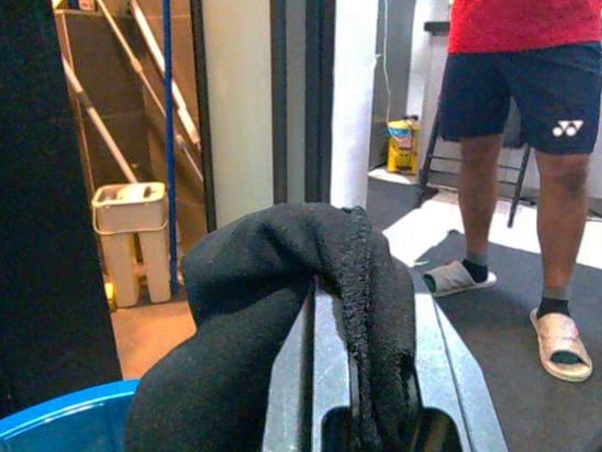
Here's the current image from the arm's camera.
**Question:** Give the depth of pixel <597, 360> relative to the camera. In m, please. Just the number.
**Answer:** 1.007

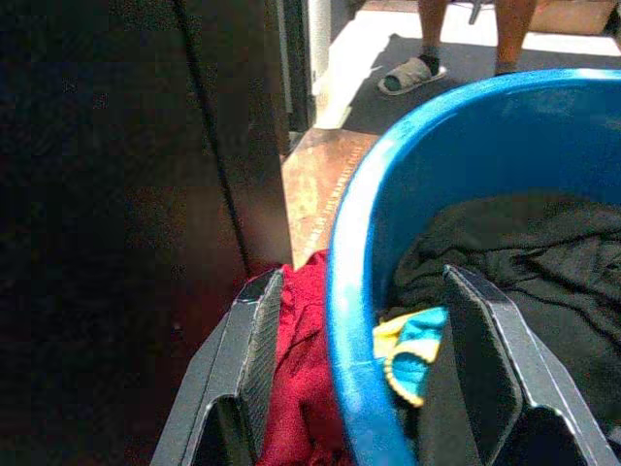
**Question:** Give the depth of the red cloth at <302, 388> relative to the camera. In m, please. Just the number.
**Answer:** 0.271

